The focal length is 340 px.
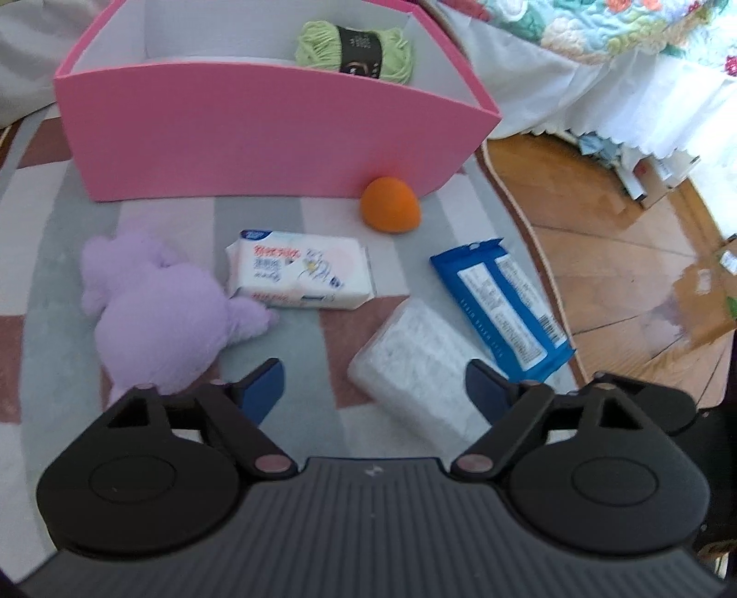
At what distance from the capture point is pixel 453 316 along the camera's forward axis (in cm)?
25.2

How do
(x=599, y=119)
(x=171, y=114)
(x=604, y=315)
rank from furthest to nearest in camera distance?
1. (x=599, y=119)
2. (x=604, y=315)
3. (x=171, y=114)

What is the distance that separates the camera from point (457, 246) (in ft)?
0.95

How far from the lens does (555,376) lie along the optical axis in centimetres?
26.3

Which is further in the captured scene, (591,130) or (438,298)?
(591,130)

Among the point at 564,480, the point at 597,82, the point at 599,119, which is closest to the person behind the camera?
the point at 564,480

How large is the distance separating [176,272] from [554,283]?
33.6 centimetres

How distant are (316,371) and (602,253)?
449mm

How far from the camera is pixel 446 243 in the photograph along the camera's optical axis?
0.940ft

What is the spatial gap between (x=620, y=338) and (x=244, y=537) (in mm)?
455

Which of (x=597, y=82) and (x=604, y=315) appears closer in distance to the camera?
(x=604, y=315)

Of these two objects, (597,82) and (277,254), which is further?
(597,82)

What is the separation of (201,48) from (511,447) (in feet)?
1.31

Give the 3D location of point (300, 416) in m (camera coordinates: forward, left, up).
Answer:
(0.177, 0.038, -0.073)

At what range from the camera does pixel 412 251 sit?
10.50 inches

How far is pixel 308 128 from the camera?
0.19 metres

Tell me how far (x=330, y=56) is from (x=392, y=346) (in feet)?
0.83

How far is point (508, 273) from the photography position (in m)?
0.27

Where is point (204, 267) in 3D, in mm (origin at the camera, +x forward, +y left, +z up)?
(196, 102, 11)

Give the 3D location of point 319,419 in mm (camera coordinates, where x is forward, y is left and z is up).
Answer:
(181, 28, -75)

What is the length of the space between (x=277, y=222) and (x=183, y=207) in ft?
0.22

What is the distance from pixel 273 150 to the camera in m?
0.20

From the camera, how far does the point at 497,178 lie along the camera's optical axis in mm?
375
